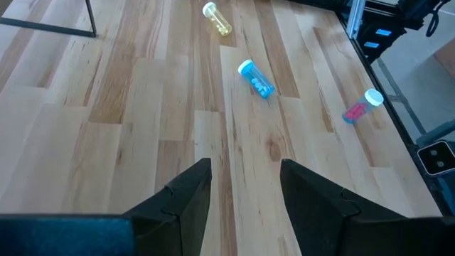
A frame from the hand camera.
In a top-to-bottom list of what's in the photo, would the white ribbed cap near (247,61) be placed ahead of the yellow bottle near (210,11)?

No.

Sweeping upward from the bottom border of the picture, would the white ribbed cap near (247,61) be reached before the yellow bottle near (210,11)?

Yes.

